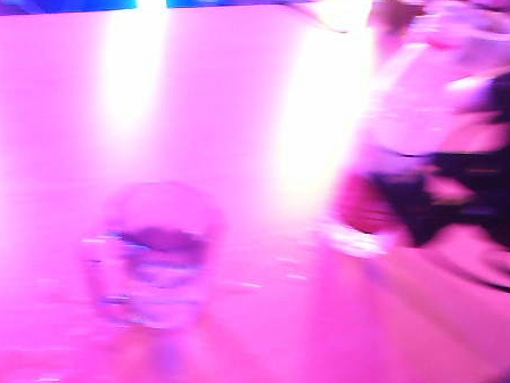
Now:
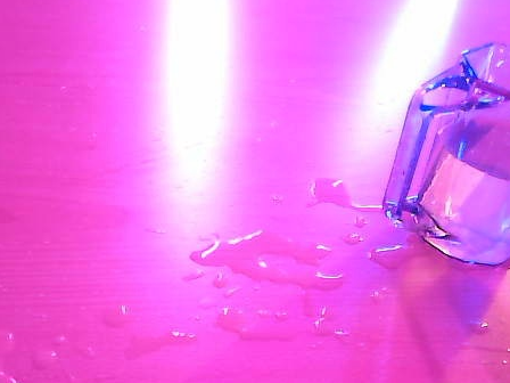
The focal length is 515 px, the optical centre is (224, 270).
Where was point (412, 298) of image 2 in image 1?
[128, 371]
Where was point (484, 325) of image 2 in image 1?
[176, 376]
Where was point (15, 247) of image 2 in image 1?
out of view
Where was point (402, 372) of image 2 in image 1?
out of view
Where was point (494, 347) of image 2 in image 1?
out of view
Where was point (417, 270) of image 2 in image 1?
[130, 346]
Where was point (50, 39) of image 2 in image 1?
out of view
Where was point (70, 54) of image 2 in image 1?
out of view
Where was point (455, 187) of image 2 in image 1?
[137, 291]
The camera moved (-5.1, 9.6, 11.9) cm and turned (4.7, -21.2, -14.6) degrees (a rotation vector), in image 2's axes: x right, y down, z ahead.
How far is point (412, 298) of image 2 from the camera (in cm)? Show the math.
Match in image 1: (128, 371)
Lens distortion: small
With the camera's turn undone = (128, 371) rotated by (-4.7, 21.2, 14.6) degrees = (290, 411)
Shift in x = 290 - 412 = -122 px
Pixels from centre = 290 - 224 = 66 px
Depth = (focal length · move right - pixels from centre · move ahead) / shift = (515 · (-5.1) - 66 · 11.9) / (-122) = (-2626.5 - 785.4) / (-122) = -3411.9 / (-122) = 28.0 cm
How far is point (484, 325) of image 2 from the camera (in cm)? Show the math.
Match in image 1: (176, 376)
Lens distortion: small
With the camera's turn undone = (176, 376) rotated by (-4.7, 21.2, 14.6) degrees = (337, 433)
Shift in x = 337 - 484 = -147 px
Pixels from centre = 337 - 224 = 113 px
Depth = (focal length · move right - pixels from centre · move ahead) / shift = (515 · (-5.1) - 113 · 11.9) / (-147) = (-2626.5 - 1344.7) / (-147) = -3971.2 / (-147) = 27.0 cm
